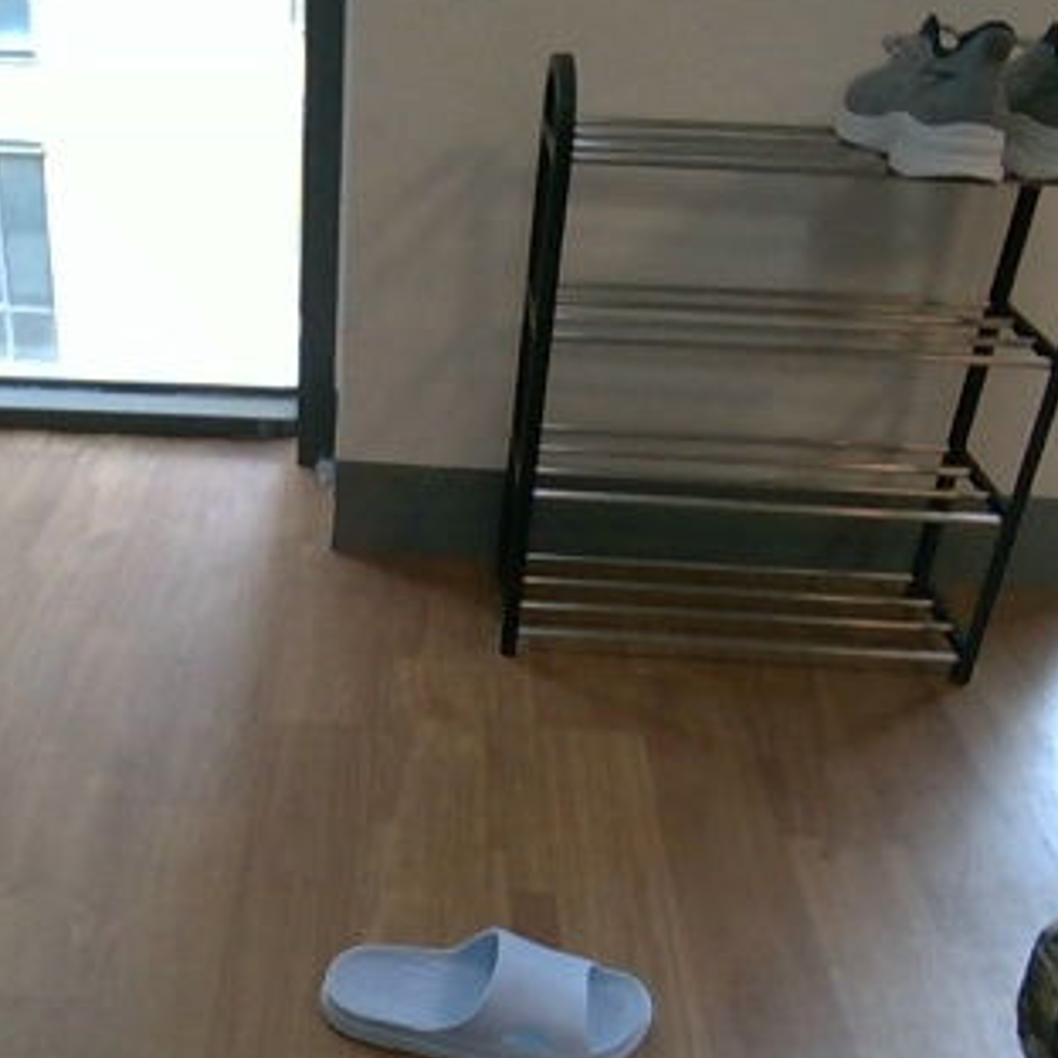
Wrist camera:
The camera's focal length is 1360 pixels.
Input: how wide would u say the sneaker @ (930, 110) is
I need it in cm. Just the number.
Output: 12.9
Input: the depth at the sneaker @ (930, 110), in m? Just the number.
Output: 1.027
